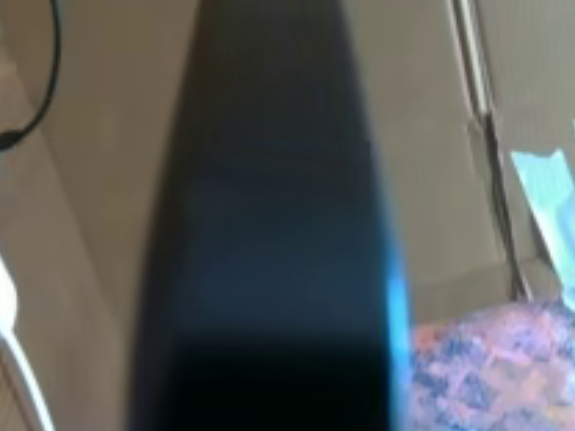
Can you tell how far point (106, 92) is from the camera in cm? about 91.1 centimeters
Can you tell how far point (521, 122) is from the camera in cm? about 97.1 centimeters
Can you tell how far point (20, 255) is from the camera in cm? about 72.5 centimeters
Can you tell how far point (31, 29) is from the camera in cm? about 88.2 centimeters
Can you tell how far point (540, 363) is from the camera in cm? about 107.4 centimeters
